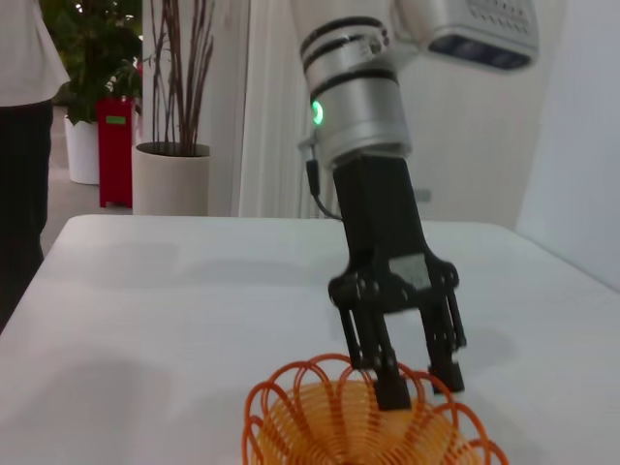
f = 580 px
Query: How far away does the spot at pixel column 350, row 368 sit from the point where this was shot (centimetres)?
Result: approximately 36.0 centimetres
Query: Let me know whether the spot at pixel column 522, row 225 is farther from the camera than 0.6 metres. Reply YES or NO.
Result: YES
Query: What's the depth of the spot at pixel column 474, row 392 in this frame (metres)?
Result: approximately 0.423 metres
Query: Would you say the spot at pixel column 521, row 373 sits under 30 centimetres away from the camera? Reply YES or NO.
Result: NO
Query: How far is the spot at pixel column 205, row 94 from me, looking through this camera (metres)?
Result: approximately 2.202 metres
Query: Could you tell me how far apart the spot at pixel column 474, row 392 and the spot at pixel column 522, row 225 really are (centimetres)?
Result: approximately 45.3 centimetres
